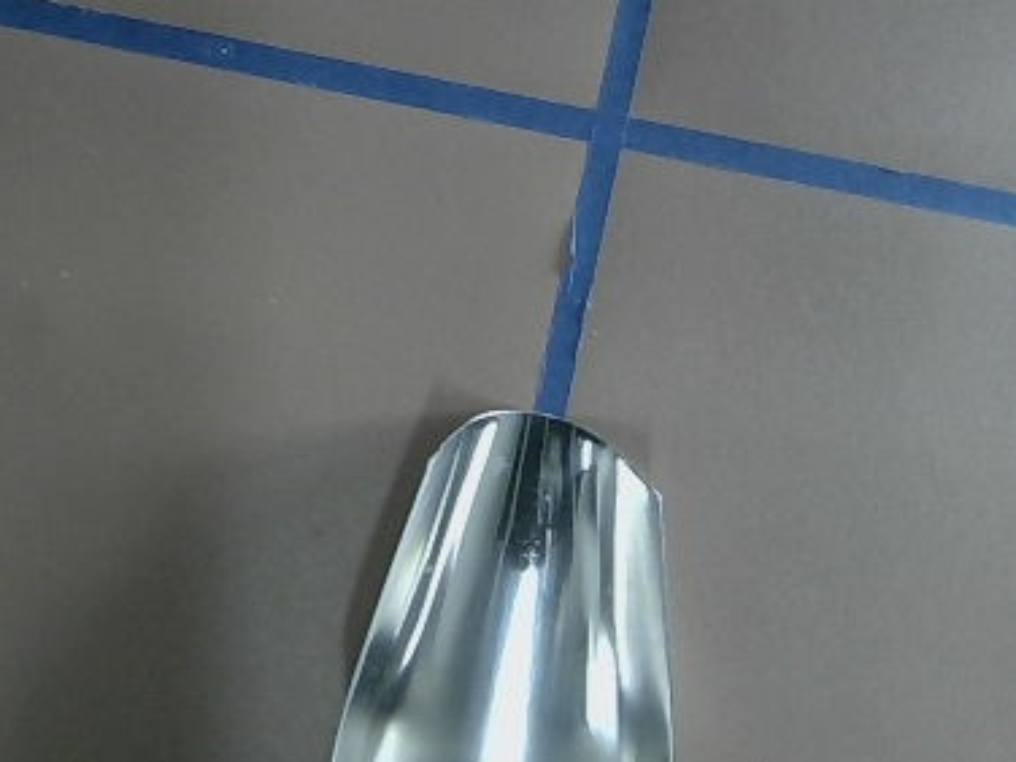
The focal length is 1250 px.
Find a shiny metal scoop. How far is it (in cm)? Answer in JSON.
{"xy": [506, 717], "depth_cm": 35.7}
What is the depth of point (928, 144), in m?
0.380
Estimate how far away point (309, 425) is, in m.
0.377
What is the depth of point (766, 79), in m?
0.378
